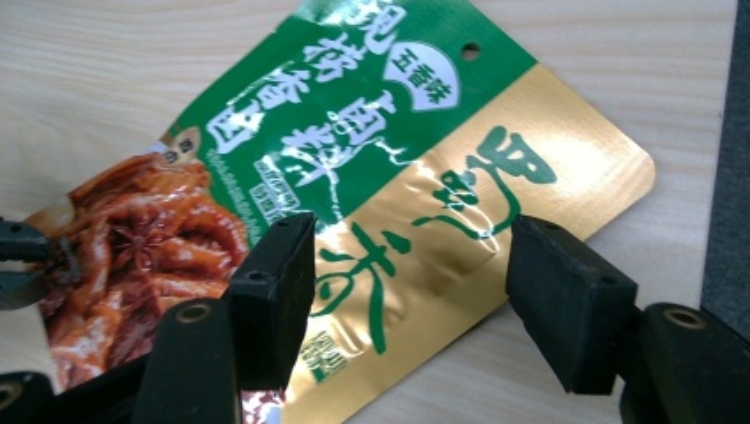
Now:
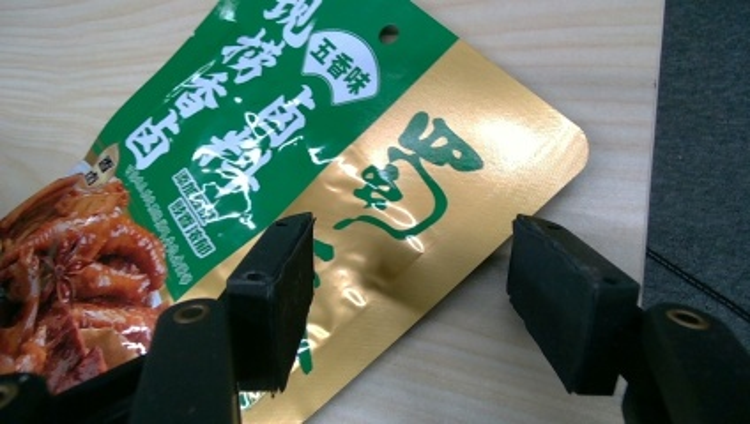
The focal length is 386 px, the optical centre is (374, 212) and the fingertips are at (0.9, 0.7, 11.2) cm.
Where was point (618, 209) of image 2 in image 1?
[679, 226]
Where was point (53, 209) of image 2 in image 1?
[131, 183]
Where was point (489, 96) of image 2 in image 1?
[564, 118]
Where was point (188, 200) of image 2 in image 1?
[270, 186]
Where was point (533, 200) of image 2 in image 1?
[602, 214]
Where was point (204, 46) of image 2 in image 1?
[285, 44]
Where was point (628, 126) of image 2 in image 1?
[693, 151]
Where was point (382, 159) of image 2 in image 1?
[461, 166]
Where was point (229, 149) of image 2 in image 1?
[309, 142]
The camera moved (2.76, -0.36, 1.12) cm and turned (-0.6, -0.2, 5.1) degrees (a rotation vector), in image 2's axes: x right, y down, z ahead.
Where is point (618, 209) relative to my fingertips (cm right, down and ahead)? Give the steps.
Same point in image 1: (679, 226)
Lens distortion: small
Without the rotation = (679, 226) rotated by (0.6, 0.2, -5.1) degrees = (681, 195)
Parallax in x = 681 − 618 = 63 px
Pixels from centre = 681 − 374 = 307 px
Depth = (focal length × move right − pixels from centre × move ahead) / parallax = (386 × 2.76 − 307 × 1.12) / 63 = (1065.36 − 343.84) / 63 = 721.52 / 63 = 11.5 cm
Right of the camera = (x − centre x) × depth / focal length = (618 − 374) × 11.5 / 386 = 7.3 cm
Down from the camera = (y − centre y) × depth / focal length = (209 − 212) × 11.5 / 386 = -0.1 cm
Offset = (right, down, depth) − fingertips = (7.3, -0.1, 11.5) − (0.9, 0.7, 11.2) = (6.4, -0.8, 0.3) cm
Between the fingers? no
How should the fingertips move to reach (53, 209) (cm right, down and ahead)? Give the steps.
Same point in image 1: (131, 183)
Lens distortion: small
Without the rotation = (131, 183) rotated by (0.6, 0.2, -5.1) degrees = (131, 201)
Parallax in x = 131 − 53 = 78 px
Pixels from centre = 131 − 374 = -243 px
Depth = (focal length × move right − pixels from centre × move ahead) / parallax = (386 × 2.76 − (-243) × 1.12) / 78 = (1065.36 − (-272.16)) / 78 = 1337.52 / 78 = 17.1 cm
Right of the camera ≈ -14.4 cm
Down from the camera ≈ -0.1 cm
Offset = (right, down, depth) − fingertips = (-14.4, -0.1, 17.1) − (0.9, 0.7, 11.2) = (-15.3, -0.8, 5.9) cm
Between the fingers? no
